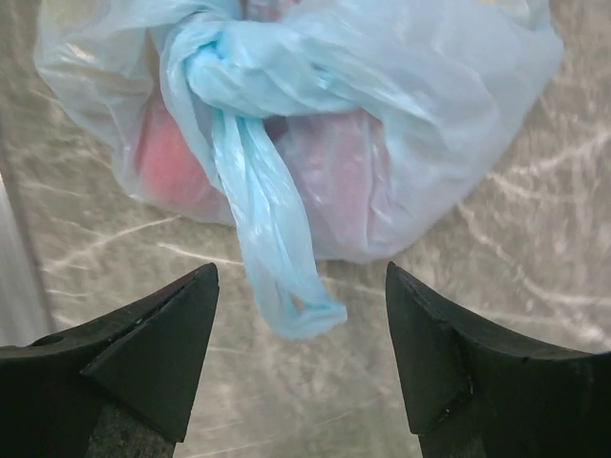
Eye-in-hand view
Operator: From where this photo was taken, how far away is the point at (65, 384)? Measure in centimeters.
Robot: 5.9 cm
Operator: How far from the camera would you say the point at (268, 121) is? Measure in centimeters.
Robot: 17.1 cm
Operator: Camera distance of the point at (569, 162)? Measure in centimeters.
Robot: 27.8 cm
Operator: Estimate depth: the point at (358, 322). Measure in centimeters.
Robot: 30.3 cm
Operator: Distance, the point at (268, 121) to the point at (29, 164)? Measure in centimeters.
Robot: 24.2 cm
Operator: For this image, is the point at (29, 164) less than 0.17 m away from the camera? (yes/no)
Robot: no
